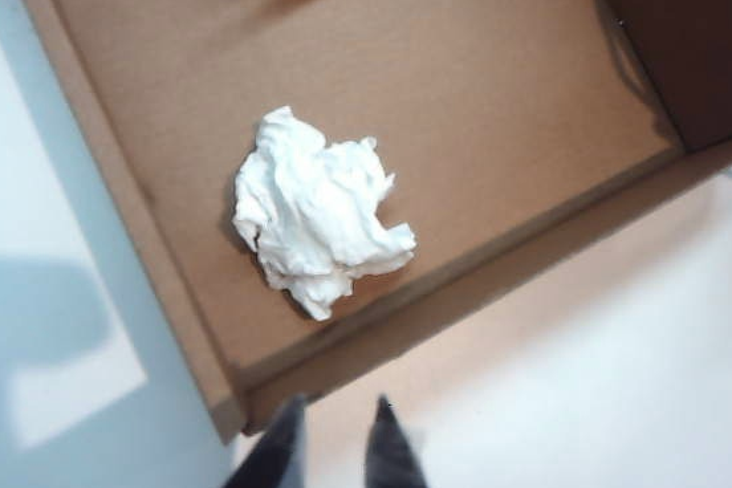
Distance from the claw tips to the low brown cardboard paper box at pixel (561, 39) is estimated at 18.7 cm.
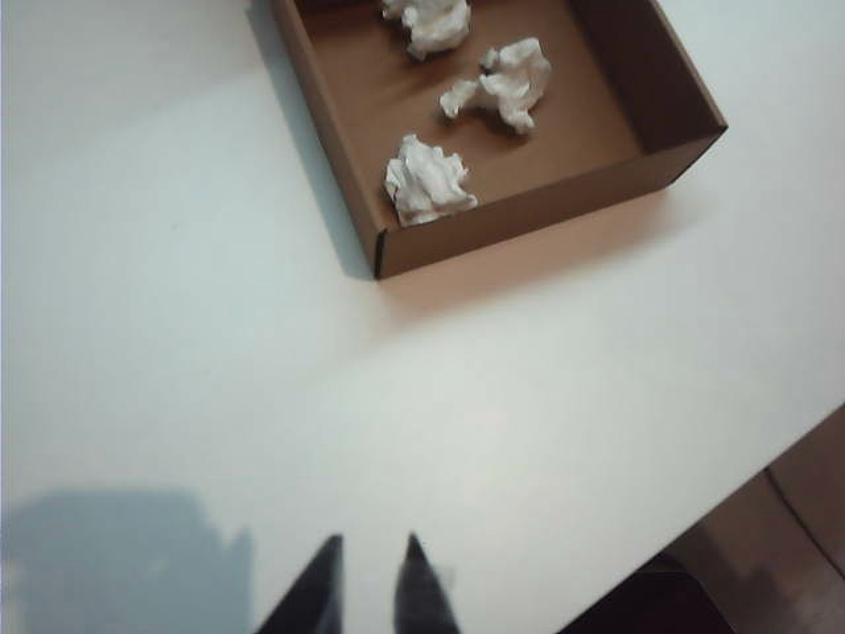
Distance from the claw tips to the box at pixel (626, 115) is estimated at 37.1 cm.
